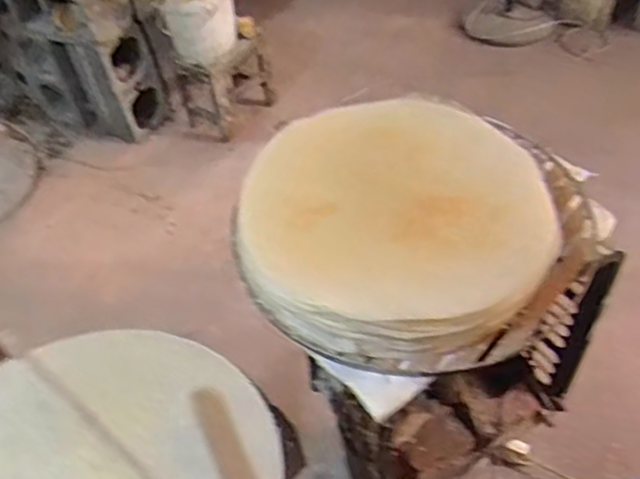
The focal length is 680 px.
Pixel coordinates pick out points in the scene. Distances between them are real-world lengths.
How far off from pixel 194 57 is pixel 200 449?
6.256 ft

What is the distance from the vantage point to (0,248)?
2.26 metres

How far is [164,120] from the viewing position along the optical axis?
2.73 meters

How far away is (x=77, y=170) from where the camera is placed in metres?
2.50

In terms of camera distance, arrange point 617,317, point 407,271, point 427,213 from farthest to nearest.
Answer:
1. point 617,317
2. point 427,213
3. point 407,271

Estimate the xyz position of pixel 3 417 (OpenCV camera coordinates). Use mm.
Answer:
(-329, 185, 706)

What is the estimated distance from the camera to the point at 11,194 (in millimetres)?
2402

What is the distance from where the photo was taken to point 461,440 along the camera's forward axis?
1.12 metres

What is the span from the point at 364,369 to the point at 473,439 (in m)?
0.45

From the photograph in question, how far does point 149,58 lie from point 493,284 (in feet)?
6.71

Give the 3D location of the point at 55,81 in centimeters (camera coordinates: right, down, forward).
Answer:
(-102.4, -61.2, 262.6)

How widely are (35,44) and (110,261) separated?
0.93 m

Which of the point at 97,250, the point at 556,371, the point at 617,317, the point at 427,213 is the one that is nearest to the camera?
the point at 427,213

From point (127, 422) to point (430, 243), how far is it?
0.39 meters

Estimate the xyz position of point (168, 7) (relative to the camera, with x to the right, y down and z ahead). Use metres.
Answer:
(-0.495, -0.757, 2.216)

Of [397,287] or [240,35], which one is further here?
[240,35]

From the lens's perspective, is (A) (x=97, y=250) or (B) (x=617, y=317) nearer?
(B) (x=617, y=317)

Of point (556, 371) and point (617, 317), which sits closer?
point (556, 371)

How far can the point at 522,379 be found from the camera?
3.808 feet

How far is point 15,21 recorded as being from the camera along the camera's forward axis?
8.181ft

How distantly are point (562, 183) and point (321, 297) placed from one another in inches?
16.68

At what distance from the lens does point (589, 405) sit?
1.69 m

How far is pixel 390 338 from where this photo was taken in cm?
75.1
